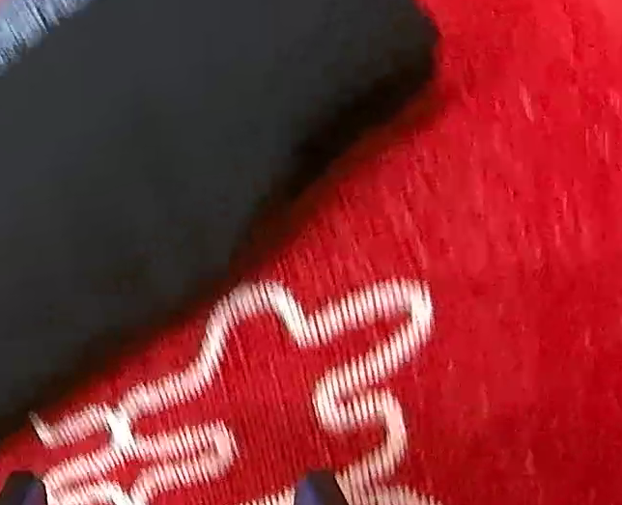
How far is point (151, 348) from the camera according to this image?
0.162 meters

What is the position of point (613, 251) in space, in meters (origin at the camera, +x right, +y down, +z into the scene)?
(0.081, -0.003, 0.145)

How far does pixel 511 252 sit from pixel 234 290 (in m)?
0.075

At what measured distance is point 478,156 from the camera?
0.520 ft

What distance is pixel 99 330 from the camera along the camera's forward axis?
0.539 ft

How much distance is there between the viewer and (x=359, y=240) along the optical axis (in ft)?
0.517

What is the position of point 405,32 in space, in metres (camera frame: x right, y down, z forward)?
(0.030, -0.065, 0.167)

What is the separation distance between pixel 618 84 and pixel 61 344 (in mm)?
186

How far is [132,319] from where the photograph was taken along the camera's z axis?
0.537 ft

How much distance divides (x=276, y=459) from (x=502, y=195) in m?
0.091

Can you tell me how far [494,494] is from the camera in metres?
0.132

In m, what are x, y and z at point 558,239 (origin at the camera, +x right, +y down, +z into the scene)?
(0.066, -0.005, 0.148)

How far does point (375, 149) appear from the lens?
16.4 cm

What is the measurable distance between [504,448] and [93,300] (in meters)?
0.121

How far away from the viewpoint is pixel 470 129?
0.530 ft

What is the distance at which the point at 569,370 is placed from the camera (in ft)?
0.450
